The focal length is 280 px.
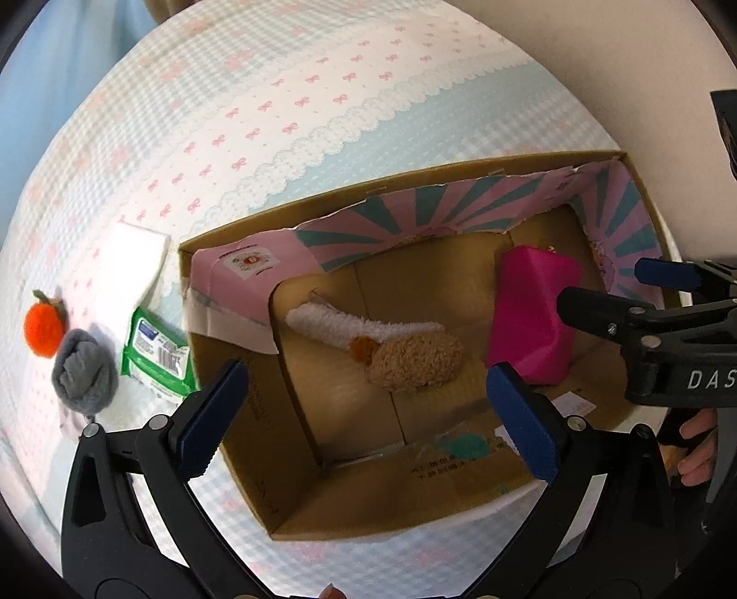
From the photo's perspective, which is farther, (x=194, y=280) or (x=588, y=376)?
(x=588, y=376)

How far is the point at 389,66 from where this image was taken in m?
0.28

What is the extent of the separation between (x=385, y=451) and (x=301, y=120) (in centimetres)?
31.9

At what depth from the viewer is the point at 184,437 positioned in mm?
61

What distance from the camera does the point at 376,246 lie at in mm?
206

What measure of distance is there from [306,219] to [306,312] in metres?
0.08

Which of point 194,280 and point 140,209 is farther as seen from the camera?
point 140,209

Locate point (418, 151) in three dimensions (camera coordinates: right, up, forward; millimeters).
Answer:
(49, 127, 239)

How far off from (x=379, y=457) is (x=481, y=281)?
0.531 feet

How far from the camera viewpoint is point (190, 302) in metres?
0.13

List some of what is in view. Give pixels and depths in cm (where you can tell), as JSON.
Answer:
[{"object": "grey rolled sock", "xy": [83, 373]}, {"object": "white folded cloth", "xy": [134, 258], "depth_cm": 22.7}, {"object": "bedcover", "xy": [277, 115], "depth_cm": 25.6}, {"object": "green wipes pack", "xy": [155, 353], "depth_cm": 20.2}, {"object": "orange knitted fruit", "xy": [43, 325]}, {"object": "open cardboard box", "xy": [295, 461], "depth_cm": 16.7}]

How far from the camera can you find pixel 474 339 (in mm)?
213

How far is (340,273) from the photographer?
0.732 feet

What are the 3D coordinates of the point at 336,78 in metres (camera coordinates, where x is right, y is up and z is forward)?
(-0.036, 0.251, 0.269)

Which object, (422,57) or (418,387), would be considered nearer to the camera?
(418,387)

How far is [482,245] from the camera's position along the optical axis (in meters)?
0.23

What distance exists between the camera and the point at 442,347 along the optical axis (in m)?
0.20

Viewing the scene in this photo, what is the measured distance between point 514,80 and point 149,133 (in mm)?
510
